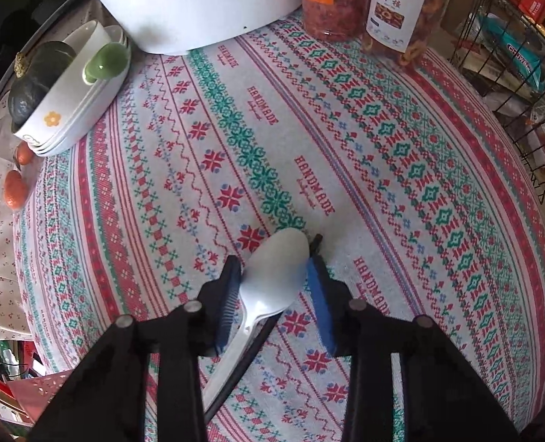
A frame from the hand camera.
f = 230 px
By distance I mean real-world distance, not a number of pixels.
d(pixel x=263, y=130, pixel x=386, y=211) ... 9.5 centimeters
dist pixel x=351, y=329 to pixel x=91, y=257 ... 18.9 centimeters
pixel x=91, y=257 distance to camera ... 14.5 centimeters
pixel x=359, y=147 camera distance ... 13.6 centimeters
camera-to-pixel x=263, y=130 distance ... 14.6 centimeters
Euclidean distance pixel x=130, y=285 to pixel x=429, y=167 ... 22.2 centimeters
